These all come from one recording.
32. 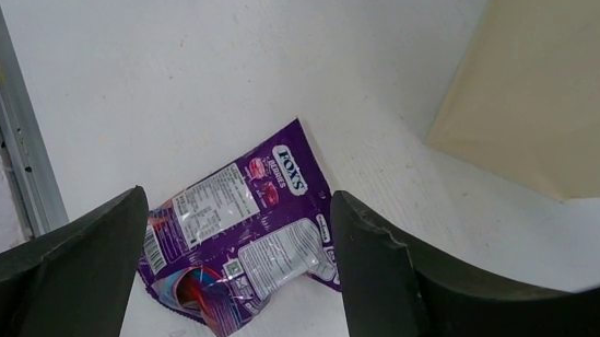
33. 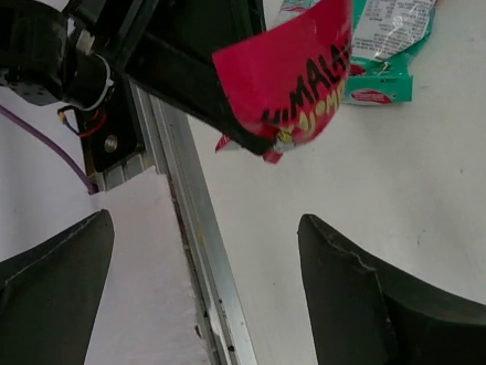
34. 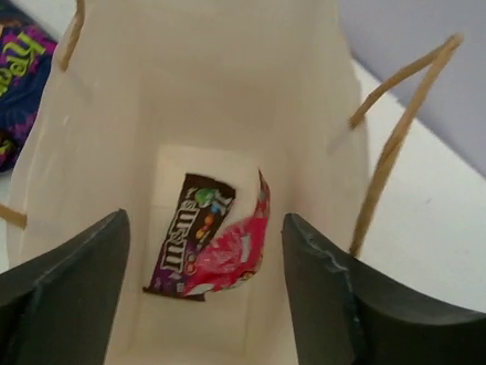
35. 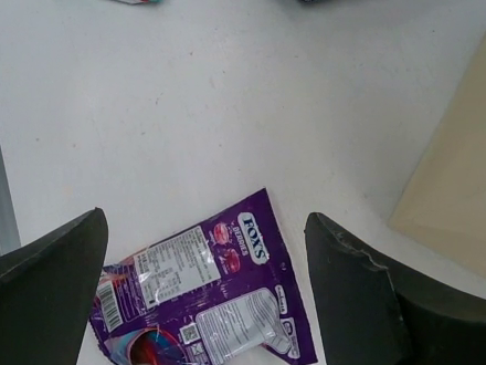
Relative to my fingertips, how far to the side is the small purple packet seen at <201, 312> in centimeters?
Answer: left by 1.0 cm
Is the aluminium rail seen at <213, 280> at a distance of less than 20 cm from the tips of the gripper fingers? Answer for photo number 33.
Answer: no
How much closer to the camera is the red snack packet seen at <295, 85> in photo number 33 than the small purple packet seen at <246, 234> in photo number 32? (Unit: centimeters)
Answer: 13.6 cm
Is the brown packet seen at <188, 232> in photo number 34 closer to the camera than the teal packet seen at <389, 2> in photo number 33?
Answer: no
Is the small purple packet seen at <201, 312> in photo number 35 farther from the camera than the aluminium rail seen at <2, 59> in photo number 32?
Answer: no
